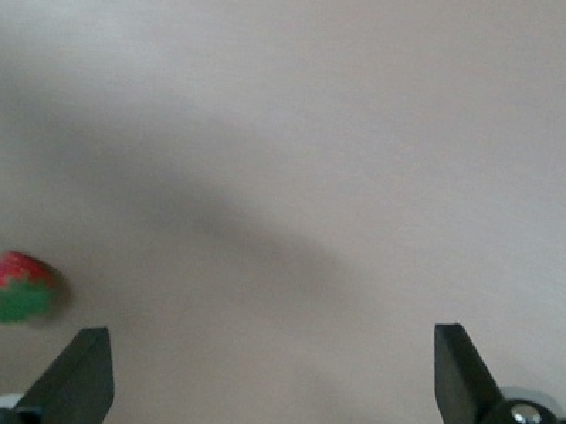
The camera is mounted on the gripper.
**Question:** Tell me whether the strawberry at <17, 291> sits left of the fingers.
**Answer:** Yes.

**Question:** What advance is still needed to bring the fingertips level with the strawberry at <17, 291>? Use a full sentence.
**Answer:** Ignoring sideways offset, the strawberry at <17, 291> is ahead of the fingertips along the gripper's pointing direction by 10.0 centimetres.

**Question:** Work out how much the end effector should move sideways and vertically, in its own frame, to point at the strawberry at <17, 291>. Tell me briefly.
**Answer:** Shift 13.1 centimetres left and 2.9 centimetres down.

